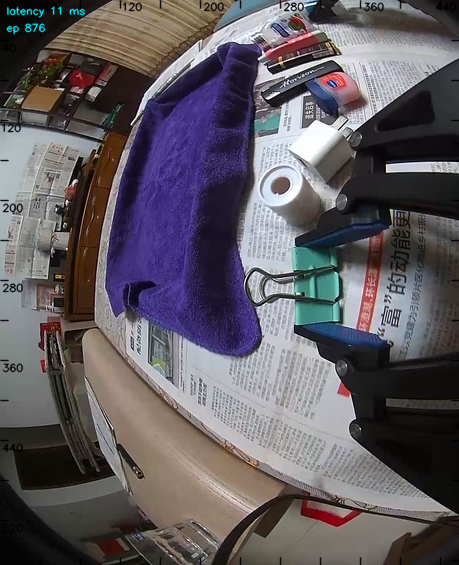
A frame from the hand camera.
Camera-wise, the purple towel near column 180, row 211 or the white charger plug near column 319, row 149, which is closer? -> the white charger plug
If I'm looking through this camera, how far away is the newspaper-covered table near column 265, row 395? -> 14.3 cm
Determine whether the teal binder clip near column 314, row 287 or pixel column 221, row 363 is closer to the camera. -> the teal binder clip near column 314, row 287
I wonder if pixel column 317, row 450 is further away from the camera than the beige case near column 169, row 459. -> nope
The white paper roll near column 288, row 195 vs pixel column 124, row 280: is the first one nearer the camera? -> yep
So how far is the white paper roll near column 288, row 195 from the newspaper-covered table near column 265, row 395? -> 13.2 cm
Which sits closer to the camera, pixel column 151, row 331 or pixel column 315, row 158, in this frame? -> pixel column 315, row 158
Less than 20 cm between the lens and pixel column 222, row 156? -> yep
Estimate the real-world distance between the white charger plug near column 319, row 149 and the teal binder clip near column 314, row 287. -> 7.7 cm
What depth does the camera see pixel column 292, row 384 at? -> 13.1 cm
